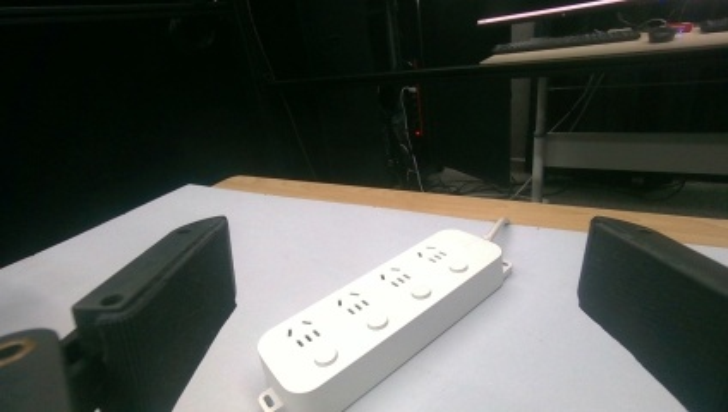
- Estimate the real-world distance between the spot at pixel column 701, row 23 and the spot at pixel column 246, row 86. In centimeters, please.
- 144 centimeters
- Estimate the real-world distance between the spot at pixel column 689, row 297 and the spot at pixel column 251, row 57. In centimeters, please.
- 143 centimeters
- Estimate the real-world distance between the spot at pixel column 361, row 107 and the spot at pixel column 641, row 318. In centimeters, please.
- 164 centimeters
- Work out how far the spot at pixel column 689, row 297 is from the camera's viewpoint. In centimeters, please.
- 7 centimeters
